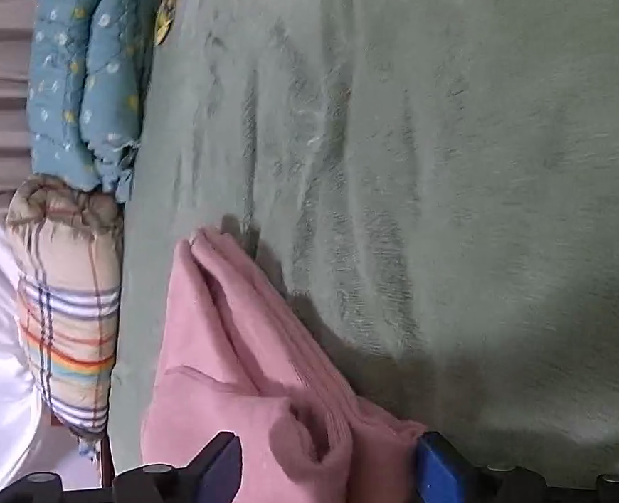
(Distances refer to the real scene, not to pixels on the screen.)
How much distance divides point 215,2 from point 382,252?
0.398m

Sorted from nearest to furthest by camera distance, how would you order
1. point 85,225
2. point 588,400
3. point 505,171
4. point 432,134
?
point 588,400, point 505,171, point 432,134, point 85,225

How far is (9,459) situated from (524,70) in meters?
2.509

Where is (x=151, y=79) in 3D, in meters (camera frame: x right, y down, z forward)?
(-0.346, -0.387, 1.092)

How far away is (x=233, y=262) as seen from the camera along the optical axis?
226 mm

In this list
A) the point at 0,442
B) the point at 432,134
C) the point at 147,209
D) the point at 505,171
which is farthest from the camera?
the point at 0,442

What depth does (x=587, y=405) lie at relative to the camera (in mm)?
92

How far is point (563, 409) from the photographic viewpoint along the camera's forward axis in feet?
0.318

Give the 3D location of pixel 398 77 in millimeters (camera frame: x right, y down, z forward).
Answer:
(27, -54, 156)

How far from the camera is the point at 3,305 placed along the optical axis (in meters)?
1.676

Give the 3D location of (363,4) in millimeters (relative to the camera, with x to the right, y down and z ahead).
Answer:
(19, -91, 178)

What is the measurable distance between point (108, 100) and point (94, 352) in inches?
26.84

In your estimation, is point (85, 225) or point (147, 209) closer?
point (147, 209)

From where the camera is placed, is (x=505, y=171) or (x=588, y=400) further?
(x=505, y=171)

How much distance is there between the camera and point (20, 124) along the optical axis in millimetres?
1538

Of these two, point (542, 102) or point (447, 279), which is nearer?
point (542, 102)

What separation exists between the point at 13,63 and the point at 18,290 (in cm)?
74.4

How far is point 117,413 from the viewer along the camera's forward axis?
47.83 inches

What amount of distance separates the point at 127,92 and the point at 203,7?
27.61 inches

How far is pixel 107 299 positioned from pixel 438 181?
131.5cm

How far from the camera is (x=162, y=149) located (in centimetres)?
72.7

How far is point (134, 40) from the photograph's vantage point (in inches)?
44.61

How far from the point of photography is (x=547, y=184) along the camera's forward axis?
102 millimetres
